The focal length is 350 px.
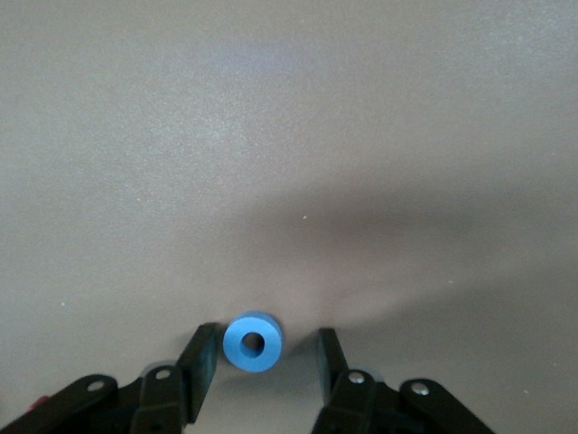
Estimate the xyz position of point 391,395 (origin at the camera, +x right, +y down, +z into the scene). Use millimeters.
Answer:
(32, 57, 112)

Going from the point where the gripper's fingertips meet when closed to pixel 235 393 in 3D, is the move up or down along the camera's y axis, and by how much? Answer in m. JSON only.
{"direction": "down", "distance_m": 0.021}

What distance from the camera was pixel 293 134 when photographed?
0.479ft

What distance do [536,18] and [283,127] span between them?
108 millimetres

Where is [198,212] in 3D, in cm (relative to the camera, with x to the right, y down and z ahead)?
(-4.0, -0.2, 15.2)

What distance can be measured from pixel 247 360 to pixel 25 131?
0.456ft

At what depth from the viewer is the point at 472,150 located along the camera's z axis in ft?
0.469

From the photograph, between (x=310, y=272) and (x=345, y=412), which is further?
(x=310, y=272)

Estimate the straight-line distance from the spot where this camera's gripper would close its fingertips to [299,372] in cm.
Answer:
1.9

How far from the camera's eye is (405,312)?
0.496ft

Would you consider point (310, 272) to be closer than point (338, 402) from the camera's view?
No

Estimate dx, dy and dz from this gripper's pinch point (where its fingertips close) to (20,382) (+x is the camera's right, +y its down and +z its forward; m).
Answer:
(-0.117, 0.018, 0.000)

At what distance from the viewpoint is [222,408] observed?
0.161 meters

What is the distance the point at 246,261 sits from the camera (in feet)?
0.501

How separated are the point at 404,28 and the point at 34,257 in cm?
18.8

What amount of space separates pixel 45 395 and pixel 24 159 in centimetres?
11.1

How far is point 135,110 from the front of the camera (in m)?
0.149

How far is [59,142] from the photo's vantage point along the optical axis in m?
0.152

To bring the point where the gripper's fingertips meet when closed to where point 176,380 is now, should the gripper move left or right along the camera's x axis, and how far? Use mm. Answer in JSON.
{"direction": "left", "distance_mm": 27}

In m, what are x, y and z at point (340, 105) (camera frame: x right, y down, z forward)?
(0.020, -0.047, 0.144)

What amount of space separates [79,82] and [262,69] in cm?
7.9

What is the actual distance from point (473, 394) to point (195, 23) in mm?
200

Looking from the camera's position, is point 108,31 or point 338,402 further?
point 108,31

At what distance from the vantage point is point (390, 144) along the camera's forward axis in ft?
0.474

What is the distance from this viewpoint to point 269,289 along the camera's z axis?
6.04 inches
